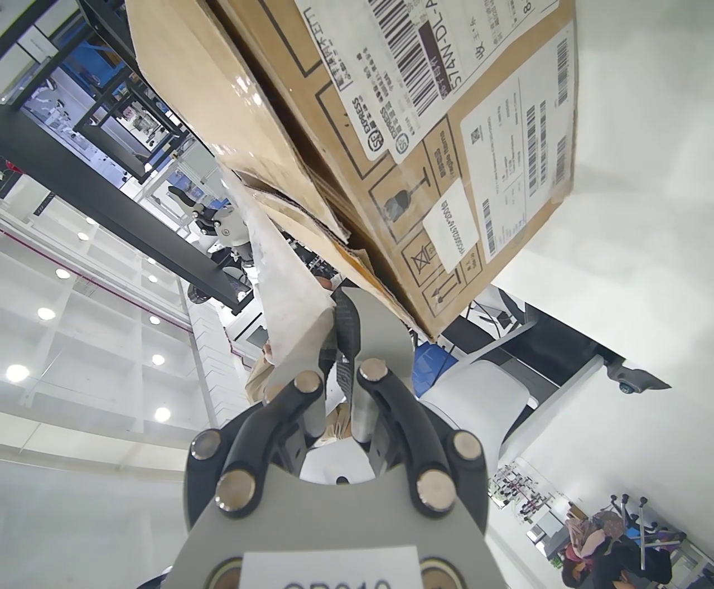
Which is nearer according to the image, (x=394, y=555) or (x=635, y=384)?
(x=394, y=555)

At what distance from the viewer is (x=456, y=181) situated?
0.133 meters

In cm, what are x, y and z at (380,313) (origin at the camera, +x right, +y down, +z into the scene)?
(1.1, 0.9, 10.1)

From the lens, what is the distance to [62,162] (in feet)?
2.053

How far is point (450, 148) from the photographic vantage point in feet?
0.398

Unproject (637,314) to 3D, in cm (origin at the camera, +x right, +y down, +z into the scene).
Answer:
(27.8, 2.4, 24.2)

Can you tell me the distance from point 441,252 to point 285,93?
11.1cm

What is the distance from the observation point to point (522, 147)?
15.0cm

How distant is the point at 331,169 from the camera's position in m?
0.097

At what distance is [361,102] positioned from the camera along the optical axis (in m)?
0.091

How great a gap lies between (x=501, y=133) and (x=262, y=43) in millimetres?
122

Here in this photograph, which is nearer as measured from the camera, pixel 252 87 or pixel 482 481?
pixel 482 481

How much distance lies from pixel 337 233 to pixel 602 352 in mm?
1041

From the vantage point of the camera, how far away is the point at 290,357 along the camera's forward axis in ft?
0.315

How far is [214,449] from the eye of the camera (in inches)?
2.62

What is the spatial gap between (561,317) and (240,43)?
1.404 feet

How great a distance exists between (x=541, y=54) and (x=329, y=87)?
0.403 feet

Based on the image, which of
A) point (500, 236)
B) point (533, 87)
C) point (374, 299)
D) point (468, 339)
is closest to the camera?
point (374, 299)

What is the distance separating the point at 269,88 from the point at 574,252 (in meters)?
0.298

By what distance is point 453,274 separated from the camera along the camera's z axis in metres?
0.172

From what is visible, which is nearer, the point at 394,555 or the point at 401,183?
the point at 394,555

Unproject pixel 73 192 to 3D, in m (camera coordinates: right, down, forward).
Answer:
(-0.633, -0.220, 0.567)

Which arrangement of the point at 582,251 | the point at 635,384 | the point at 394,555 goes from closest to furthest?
the point at 394,555 < the point at 582,251 < the point at 635,384
